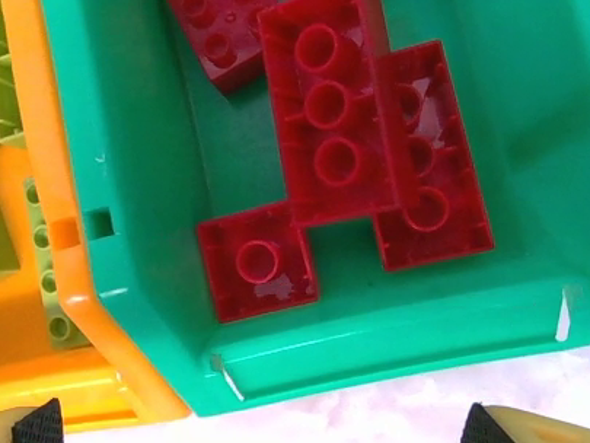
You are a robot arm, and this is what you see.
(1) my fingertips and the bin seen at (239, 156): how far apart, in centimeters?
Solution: approx. 12.2 cm
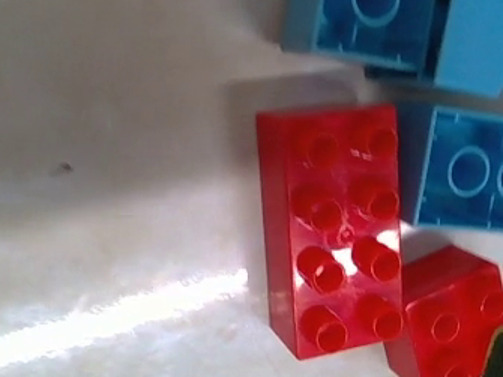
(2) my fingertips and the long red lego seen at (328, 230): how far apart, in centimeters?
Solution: approx. 6.2 cm
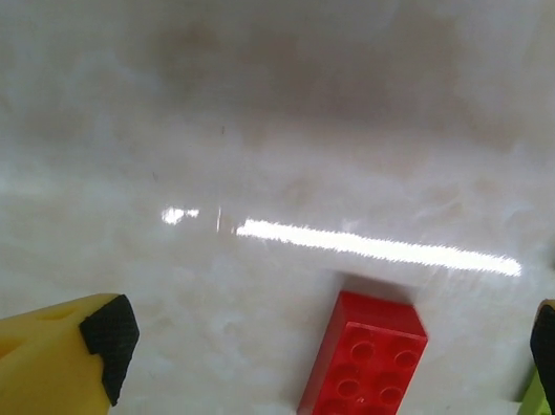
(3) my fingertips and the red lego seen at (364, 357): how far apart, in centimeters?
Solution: approx. 6.5 cm
